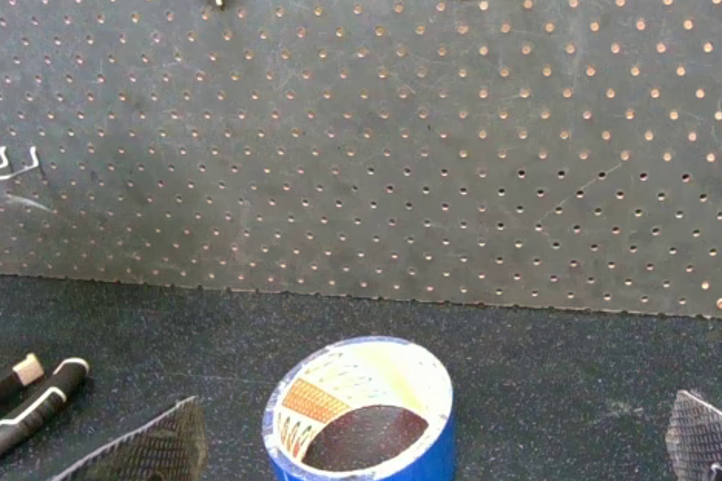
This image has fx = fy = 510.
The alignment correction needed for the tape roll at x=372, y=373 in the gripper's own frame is 4 centimetres left and 12 centimetres down.
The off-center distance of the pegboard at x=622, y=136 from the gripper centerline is 11 centimetres right.
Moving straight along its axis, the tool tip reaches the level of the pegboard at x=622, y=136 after 24 centimetres.
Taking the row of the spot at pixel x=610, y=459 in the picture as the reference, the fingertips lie above it.
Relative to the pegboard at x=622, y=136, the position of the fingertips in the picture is lower.
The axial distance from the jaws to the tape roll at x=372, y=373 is 14 centimetres.
